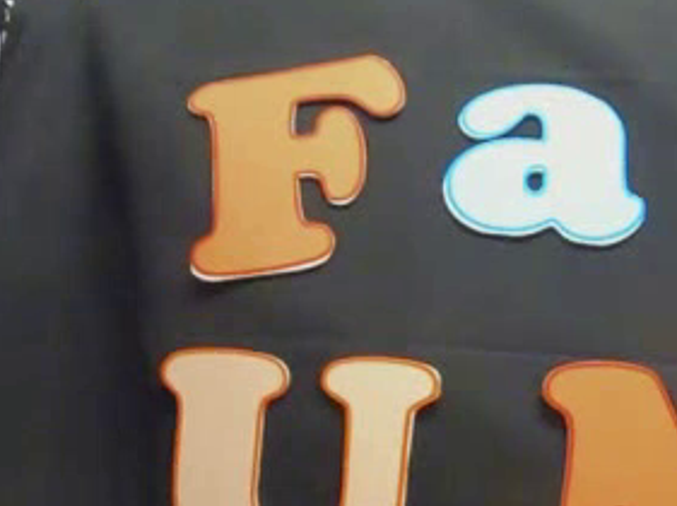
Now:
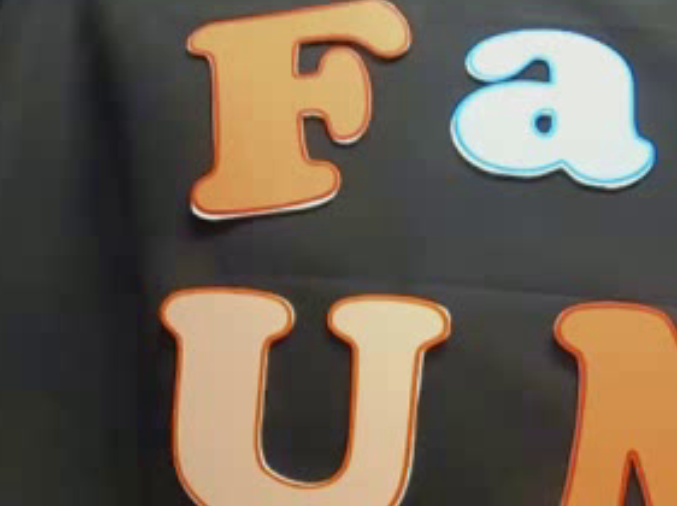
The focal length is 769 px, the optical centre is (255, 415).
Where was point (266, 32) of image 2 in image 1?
[264, 91]
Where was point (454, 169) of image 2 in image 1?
[445, 229]
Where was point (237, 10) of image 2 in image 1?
[236, 69]
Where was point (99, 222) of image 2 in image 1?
[103, 281]
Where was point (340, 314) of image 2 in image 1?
[334, 375]
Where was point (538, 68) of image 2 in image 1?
[530, 124]
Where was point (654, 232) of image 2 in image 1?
[643, 288]
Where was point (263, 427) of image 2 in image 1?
[259, 484]
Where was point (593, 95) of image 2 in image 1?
[585, 150]
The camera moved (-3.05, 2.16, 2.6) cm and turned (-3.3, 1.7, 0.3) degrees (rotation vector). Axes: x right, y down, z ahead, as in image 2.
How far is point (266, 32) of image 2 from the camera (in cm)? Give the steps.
Match in image 1: (264, 91)
Lens distortion: too large to triangulate
Estimated depth ≈ 85.2 cm
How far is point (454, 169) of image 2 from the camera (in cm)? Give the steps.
Match in image 1: (445, 229)
Lens distortion: too large to triangulate
Estimated depth ≈ 79.4 cm
